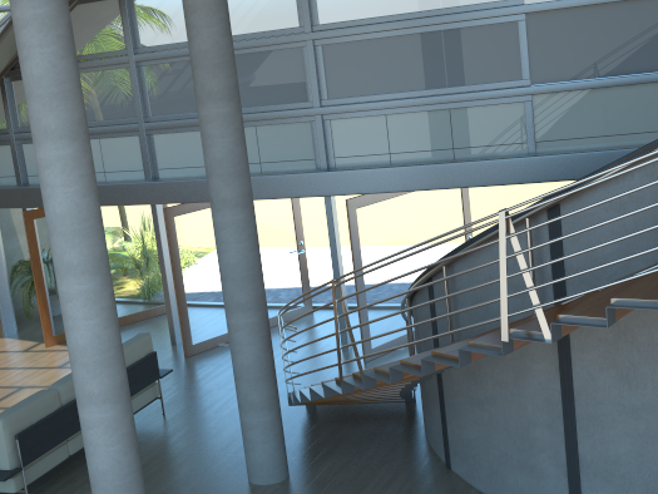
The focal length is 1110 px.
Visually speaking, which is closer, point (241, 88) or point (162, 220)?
point (241, 88)

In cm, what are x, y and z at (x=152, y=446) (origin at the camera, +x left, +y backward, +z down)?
(181, -1125, 205)

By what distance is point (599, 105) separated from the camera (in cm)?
1230

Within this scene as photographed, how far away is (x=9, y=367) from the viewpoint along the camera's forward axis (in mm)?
14733

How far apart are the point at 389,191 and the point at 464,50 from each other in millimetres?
1782

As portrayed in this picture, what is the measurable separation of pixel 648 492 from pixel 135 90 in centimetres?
875

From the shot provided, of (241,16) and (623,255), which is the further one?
(241,16)

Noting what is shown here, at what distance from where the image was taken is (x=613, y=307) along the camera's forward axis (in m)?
6.33

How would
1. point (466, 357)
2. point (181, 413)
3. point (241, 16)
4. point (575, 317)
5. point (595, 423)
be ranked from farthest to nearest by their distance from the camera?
point (241, 16) > point (181, 413) > point (595, 423) > point (466, 357) > point (575, 317)

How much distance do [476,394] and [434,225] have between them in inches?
201

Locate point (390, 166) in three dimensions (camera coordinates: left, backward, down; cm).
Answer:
(-70, -1292, -93)

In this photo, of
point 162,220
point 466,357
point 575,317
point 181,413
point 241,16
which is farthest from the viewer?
point 162,220

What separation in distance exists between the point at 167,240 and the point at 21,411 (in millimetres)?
4368

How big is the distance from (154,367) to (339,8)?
183 inches

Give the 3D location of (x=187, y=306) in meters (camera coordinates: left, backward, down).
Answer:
(1.83, -14.25, 0.77)

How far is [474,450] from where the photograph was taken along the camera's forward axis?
938cm

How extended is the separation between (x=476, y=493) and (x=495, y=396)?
100 cm

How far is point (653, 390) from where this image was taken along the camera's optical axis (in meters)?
7.72

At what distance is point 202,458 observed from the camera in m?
10.8

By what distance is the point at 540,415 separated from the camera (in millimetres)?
8502

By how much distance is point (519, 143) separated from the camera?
41.4ft

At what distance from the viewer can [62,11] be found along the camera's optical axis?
7.16 metres

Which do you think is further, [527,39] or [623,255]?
[527,39]
